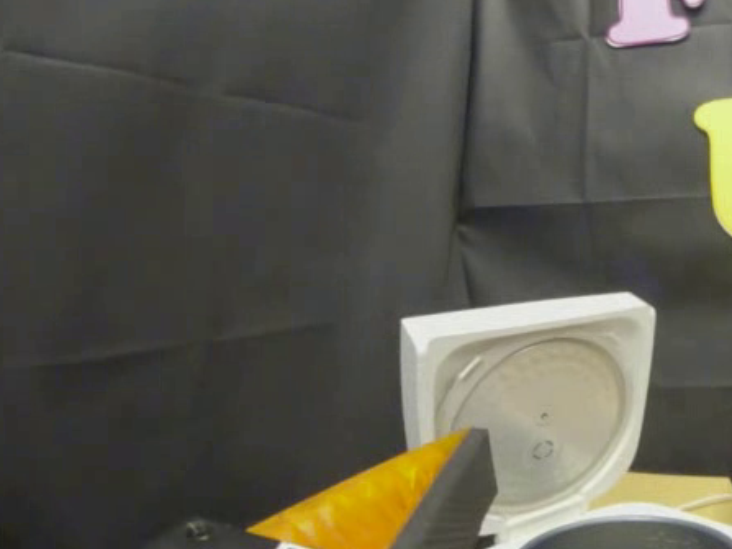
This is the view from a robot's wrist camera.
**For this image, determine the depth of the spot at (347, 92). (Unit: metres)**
0.963 m

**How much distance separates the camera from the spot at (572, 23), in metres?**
1.006 m

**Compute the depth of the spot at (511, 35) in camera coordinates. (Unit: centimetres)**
111.8 cm

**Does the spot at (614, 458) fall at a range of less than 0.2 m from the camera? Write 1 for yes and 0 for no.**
0

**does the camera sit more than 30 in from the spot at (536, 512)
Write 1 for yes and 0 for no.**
0

